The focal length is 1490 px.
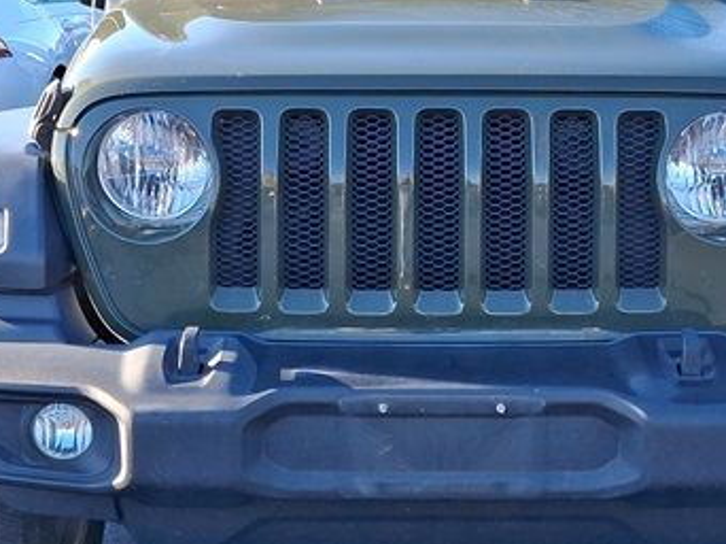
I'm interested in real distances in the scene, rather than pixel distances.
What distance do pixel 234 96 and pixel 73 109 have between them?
328mm

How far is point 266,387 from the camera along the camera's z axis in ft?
9.07

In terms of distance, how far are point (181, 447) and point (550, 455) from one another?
68cm

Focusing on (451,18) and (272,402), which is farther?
(451,18)

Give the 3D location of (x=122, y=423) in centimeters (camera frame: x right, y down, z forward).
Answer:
(-44, 28, 277)

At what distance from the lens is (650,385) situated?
2765mm

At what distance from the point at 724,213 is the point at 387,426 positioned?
2.63ft

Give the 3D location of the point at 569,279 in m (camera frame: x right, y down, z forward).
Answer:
(0.42, 0.01, 2.98)

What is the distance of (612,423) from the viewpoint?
277 centimetres

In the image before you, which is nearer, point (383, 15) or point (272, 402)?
point (272, 402)

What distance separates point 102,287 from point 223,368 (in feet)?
1.22

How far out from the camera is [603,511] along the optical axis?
2.85 metres

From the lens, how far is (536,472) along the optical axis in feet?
9.16

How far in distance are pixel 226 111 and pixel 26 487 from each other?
82 cm

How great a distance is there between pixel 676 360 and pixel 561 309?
0.27 metres

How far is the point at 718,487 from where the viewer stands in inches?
109

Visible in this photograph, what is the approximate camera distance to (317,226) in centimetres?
296

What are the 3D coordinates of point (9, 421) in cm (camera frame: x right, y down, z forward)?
(-69, 29, 293)

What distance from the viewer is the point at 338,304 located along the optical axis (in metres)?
2.96

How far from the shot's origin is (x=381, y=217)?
295cm
